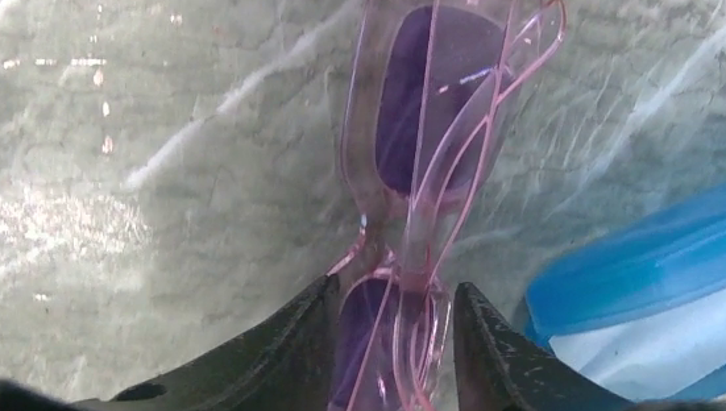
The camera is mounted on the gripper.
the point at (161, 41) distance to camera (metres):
0.137
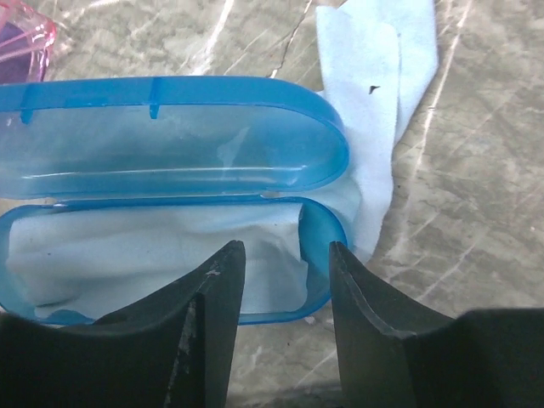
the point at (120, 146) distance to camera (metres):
0.183
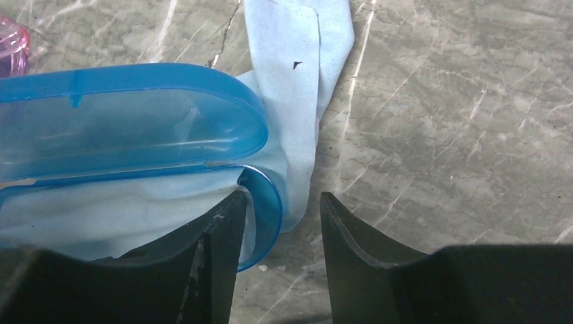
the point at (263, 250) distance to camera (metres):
0.156
